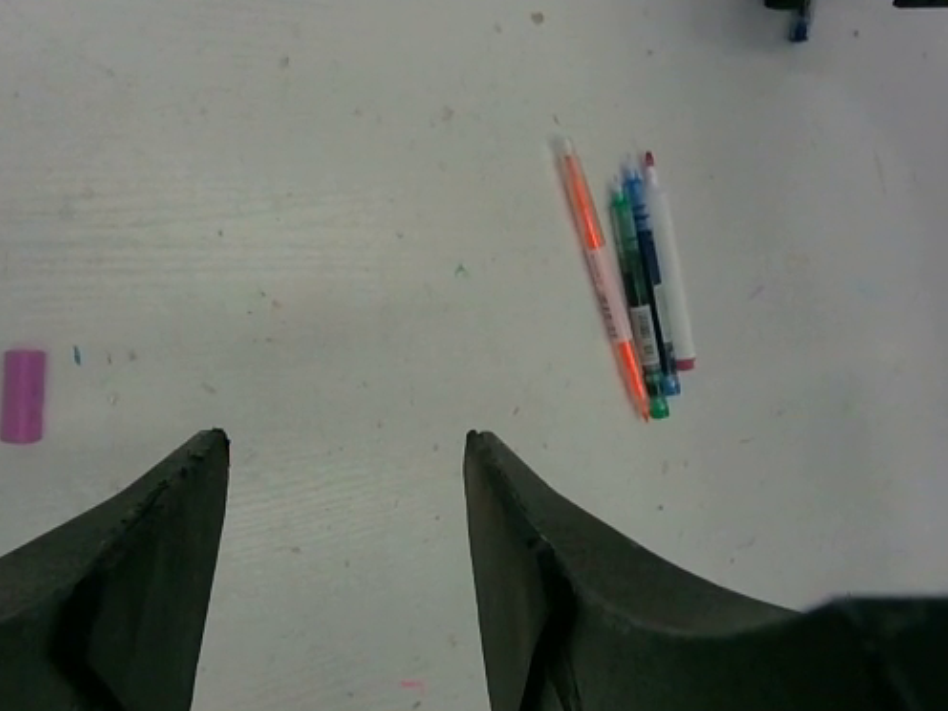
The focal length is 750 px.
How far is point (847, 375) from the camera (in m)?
0.45
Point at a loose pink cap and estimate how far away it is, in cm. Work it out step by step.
Pixel: (23, 396)
Edge pixels: (21, 444), (26, 349)
Apparent size = √((26 − 21)² + (444 − 349)²) = 95 px
Actual size ≈ 3.2 cm
Depth = focal length × actual size ÷ apparent size = 750 × 3.2 ÷ 95 = 25.3 cm
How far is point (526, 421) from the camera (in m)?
0.34
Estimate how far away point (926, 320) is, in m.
0.49
